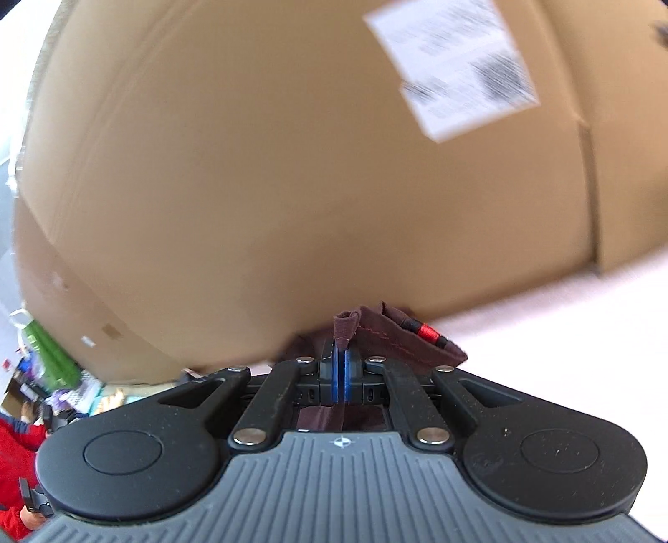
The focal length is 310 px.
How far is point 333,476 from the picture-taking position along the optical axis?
0.158 feet

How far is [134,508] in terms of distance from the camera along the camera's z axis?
0.03 metres

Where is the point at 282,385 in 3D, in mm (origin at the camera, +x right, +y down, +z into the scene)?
(-16, 28, 82)

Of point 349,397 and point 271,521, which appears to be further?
point 349,397

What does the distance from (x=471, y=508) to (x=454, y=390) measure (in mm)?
41

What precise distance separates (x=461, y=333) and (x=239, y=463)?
0.32 metres

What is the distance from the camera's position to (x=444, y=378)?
86 mm

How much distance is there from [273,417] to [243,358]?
16.24 inches

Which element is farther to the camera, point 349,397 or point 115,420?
point 349,397

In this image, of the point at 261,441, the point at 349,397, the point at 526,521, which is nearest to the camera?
the point at 526,521

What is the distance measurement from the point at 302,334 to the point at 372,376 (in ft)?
0.92

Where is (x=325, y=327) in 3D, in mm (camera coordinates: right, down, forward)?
(-18, 49, 361)

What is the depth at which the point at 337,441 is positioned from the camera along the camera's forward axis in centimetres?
5.7

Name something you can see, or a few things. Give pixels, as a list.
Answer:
- white label [451,67]

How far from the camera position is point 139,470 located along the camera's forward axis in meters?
0.04

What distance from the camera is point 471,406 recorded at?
0.07m

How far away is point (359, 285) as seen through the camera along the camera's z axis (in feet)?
1.02

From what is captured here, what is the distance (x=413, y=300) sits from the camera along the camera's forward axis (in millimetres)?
315
